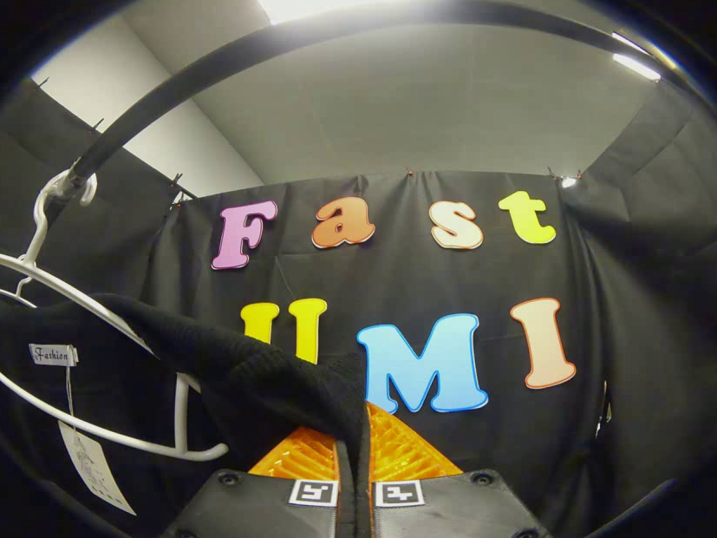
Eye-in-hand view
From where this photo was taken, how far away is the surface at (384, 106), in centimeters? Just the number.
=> 197.4
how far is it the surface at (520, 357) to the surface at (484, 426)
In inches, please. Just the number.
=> 9.2
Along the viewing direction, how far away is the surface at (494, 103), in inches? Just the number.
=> 69.1
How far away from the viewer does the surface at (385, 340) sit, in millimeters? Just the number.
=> 759
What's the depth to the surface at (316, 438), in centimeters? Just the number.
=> 9.3
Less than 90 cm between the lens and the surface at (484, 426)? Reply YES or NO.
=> YES.
